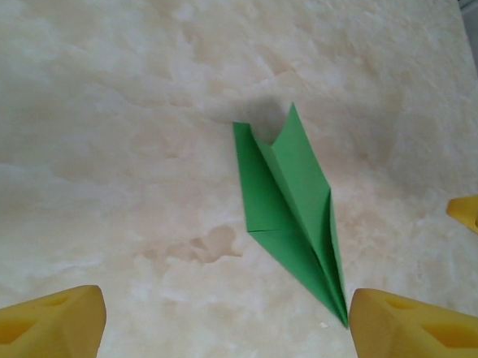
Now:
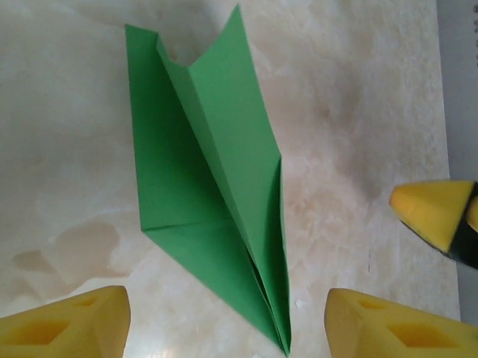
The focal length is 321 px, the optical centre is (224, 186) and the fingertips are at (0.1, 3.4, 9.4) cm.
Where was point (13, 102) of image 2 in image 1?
[187, 167]
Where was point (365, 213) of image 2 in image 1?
[410, 230]
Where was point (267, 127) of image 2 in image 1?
[319, 171]
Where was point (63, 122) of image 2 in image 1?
[207, 175]
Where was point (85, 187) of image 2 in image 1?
[219, 207]
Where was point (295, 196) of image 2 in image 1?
[344, 215]
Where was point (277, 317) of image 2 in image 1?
[337, 299]
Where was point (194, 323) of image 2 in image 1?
[280, 291]
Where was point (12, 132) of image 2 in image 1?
[187, 181]
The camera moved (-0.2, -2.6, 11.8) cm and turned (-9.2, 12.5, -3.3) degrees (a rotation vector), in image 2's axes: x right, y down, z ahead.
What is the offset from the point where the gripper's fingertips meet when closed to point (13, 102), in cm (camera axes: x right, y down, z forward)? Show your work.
Same point in image 1: (187, 167)
Lens distortion: small
Without the rotation = (187, 167) rotated by (9.2, -12.5, 3.3) degrees = (114, 107)
Parallax in x = 114 − 13 = 101 px
Pixels from centre = 114 − 224 = -110 px
Depth = (focal length × move right − pixels from centre × move ahead) / parallax = (321 × (-0.2) − (-110) × 11.8) / 101 = (-64.2 − (-1298)) / 101 = 1233.8 / 101 = 12.2 cm
Right of the camera = (x − centre x) × depth / focal length = (13 − 224) × 12.2 / 321 = -8.0 cm
Down from the camera = (y − centre y) × depth / focal length = (102 − 186) × 12.2 / 321 = -3.2 cm
From the fingertips = (right, down, depth) − fingertips = (-8.0, -3.2, 12.2) − (0.1, 3.4, 9.4) = (-8.1, -6.6, 2.8) cm
Is that point where the fingertips would close? no
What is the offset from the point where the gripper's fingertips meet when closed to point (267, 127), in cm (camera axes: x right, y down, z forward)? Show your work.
Same point in image 1: (319, 171)
Lens distortion: small
Without the rotation = (319, 171) rotated by (9.2, -12.5, 3.3) degrees = (249, 123)
Parallax in x = 249 − 267 = -18 px
Pixels from centre = 249 − 224 = 25 px
Depth = (focal length × move right − pixels from centre × move ahead) / parallax = (321 × (-0.2) − 25 × 11.8) / (-18) = (-64.2 − 295) / (-18) = -359.2 / (-18) = 20.0 cm
Right of the camera = (x − centre x) × depth / focal length = (267 − 224) × 20.0 / 321 = 2.7 cm
Down from the camera = (y − centre y) × depth / focal length = (127 − 186) × 20.0 / 321 = -3.7 cm
From the fingertips = (right, down, depth) − fingertips = (2.7, -3.7, 20.0) − (0.1, 3.4, 9.4) = (2.6, -7.1, 10.6) cm
Is that point where the fingertips would close? no
